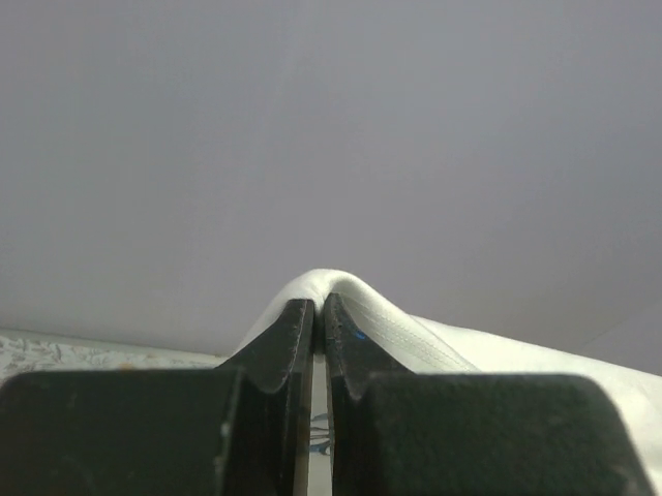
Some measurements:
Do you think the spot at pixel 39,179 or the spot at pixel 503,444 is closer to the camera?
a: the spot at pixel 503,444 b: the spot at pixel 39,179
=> a
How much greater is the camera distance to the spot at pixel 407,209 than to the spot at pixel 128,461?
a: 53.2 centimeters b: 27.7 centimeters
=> a
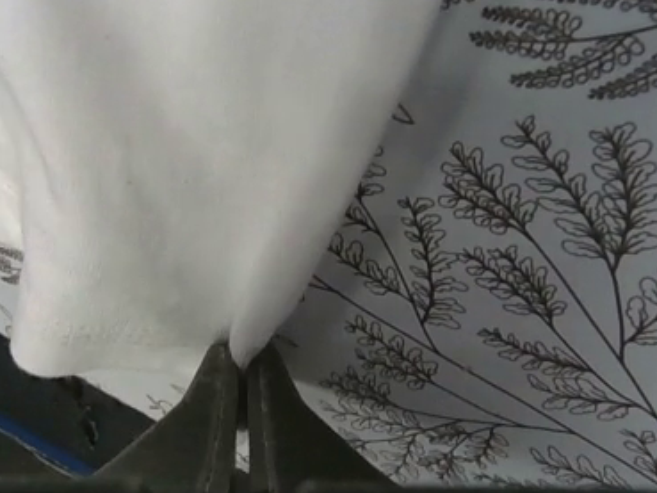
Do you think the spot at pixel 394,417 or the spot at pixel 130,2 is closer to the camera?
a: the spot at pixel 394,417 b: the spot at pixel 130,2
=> b
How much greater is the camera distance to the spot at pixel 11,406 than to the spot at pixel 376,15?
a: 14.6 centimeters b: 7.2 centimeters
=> a
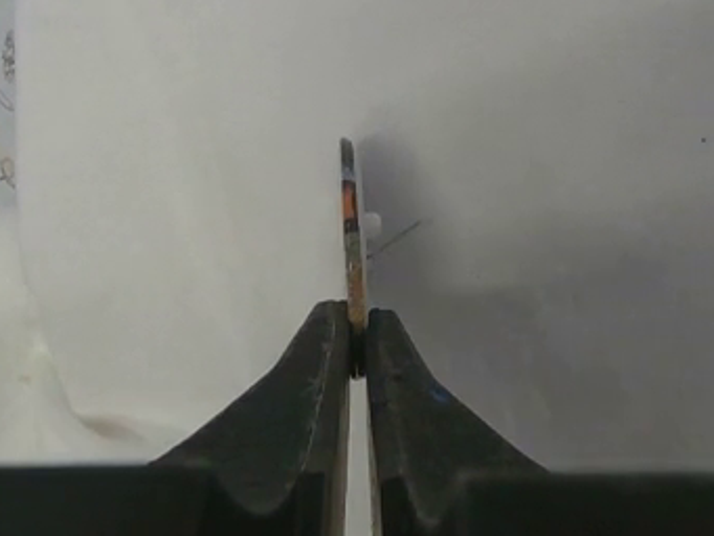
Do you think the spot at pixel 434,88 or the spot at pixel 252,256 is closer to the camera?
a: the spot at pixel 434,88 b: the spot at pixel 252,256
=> a
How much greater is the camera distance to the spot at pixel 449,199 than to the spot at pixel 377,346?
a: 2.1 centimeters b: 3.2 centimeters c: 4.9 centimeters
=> b
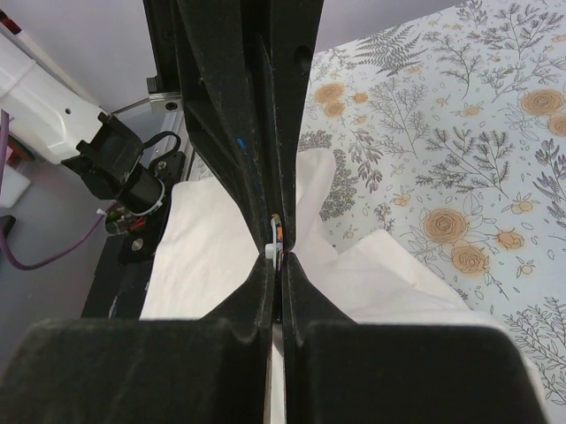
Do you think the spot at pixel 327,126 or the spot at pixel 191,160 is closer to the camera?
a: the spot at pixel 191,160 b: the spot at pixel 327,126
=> b
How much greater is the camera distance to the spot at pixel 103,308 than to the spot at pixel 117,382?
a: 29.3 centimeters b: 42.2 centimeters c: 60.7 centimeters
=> b
